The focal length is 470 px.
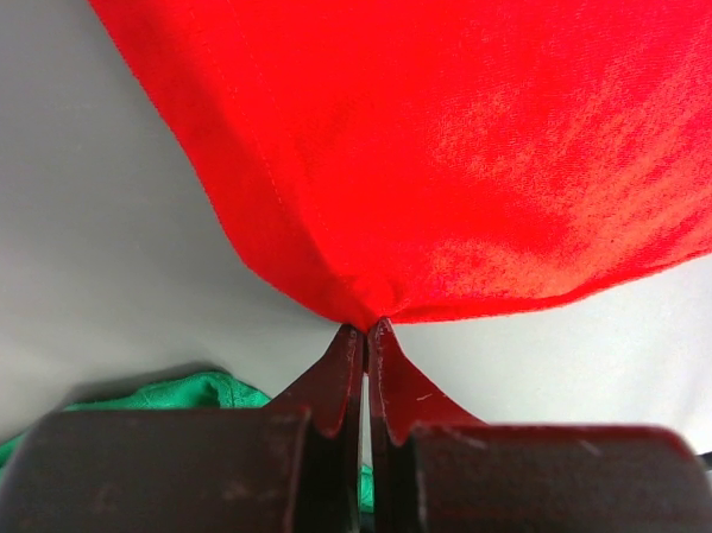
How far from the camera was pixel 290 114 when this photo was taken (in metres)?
0.096

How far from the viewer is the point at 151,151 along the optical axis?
0.101 meters

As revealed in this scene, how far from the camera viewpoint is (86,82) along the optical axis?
0.089 meters

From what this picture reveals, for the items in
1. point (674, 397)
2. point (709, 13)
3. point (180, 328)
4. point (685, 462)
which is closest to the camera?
point (685, 462)

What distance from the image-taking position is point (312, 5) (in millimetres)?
82

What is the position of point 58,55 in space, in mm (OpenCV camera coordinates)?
(-54, -39, 85)

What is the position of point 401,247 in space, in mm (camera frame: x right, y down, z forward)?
(12, -5, 125)

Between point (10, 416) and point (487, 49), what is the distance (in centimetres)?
19.7

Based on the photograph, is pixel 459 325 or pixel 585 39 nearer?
pixel 585 39

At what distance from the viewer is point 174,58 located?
8.6cm

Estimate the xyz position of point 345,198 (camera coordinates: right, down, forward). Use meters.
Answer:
(-0.003, -0.016, 0.112)

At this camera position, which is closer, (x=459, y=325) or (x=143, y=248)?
(x=143, y=248)

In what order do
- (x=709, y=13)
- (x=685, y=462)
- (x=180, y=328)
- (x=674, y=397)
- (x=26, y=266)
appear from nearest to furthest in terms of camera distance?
1. (x=685, y=462)
2. (x=709, y=13)
3. (x=26, y=266)
4. (x=180, y=328)
5. (x=674, y=397)

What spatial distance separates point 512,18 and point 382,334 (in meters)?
0.079

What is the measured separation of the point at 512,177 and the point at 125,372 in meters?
0.138

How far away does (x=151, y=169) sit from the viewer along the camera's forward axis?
4.11 inches

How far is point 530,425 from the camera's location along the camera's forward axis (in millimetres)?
33

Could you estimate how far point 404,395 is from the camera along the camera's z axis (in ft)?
0.276

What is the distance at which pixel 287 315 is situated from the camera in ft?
0.482

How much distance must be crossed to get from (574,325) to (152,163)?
151 millimetres

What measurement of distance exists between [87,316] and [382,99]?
10.6 cm

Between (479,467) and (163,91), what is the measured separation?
8.9cm

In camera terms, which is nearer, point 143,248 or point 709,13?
point 709,13
